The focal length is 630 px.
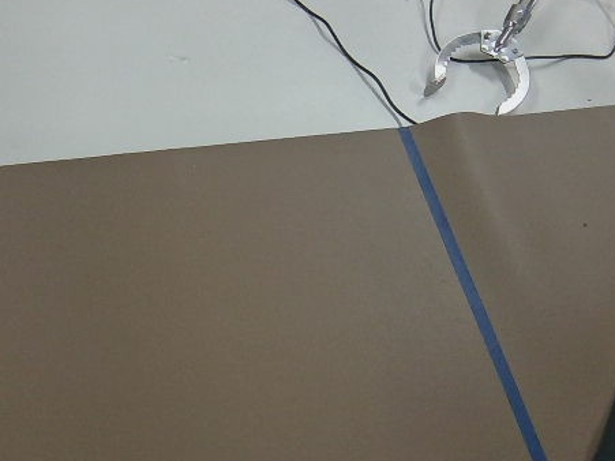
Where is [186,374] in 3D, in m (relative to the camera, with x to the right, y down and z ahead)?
(-0.077, 0.091, 0.397)

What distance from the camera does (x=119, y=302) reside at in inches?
16.29

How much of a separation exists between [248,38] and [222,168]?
0.279m

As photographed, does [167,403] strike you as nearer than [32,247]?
Yes

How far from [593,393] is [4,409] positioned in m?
0.385

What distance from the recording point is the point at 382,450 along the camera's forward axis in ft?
1.297

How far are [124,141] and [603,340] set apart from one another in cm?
44.7

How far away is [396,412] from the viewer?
16.14 inches

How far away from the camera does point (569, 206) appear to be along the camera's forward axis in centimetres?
52.6

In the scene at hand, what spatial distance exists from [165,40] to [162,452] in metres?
0.466

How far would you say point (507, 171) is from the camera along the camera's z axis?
0.533 metres

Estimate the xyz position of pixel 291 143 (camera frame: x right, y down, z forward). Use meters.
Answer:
(-0.013, -0.069, 0.507)

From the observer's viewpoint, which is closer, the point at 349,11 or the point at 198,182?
the point at 198,182

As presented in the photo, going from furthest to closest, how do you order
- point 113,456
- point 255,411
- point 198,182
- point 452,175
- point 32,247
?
point 452,175, point 198,182, point 32,247, point 255,411, point 113,456

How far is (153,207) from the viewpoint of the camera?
455 millimetres

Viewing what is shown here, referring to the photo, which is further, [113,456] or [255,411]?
[255,411]

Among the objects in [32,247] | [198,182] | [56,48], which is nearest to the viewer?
[32,247]

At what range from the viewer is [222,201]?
1.538ft

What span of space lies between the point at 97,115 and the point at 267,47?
206 millimetres

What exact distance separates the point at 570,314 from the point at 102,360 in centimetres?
33.2

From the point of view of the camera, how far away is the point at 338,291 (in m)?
0.447

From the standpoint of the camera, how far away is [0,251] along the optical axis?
0.417 metres

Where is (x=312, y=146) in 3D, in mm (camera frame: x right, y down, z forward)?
(4, -67, 510)
